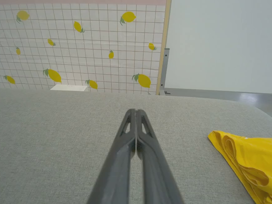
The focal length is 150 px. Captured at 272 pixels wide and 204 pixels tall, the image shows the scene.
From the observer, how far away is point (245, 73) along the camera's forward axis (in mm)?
1106

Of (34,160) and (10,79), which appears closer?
(34,160)

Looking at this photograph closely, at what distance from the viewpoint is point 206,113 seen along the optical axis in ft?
1.323

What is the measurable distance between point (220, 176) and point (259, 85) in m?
1.213

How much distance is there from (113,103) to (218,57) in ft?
3.093

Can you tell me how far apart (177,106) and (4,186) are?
0.390 metres

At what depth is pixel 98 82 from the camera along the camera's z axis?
1002 mm

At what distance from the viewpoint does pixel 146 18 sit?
0.794 metres

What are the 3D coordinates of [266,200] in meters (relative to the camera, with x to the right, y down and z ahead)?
(0.170, 0.129, 0.198)

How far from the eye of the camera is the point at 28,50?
0.913m

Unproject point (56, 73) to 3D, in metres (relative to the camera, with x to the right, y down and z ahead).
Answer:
(-0.521, -0.183, 0.989)

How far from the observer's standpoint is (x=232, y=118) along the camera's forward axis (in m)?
0.392

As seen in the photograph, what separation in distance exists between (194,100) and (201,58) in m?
0.721

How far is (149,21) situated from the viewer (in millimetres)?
800

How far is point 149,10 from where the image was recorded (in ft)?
2.543

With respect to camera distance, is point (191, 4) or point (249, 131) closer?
point (249, 131)

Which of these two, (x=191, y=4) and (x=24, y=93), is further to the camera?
(x=191, y=4)
